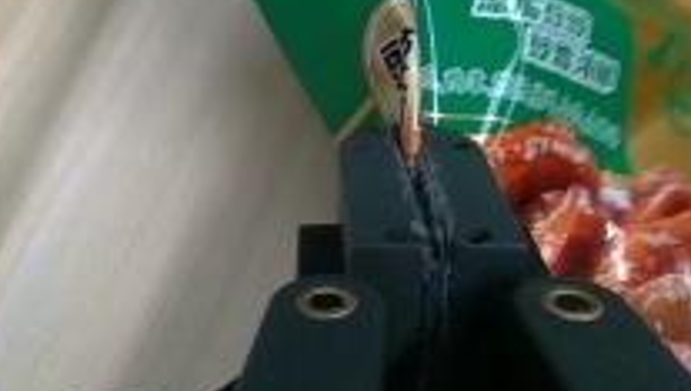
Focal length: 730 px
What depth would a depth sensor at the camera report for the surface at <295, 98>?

160 mm

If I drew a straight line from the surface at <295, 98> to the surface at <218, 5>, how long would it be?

30 mm

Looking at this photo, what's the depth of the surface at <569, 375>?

62 mm

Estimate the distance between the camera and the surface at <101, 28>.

158 mm

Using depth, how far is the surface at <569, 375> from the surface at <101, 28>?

131 mm

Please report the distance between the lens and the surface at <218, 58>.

161 mm

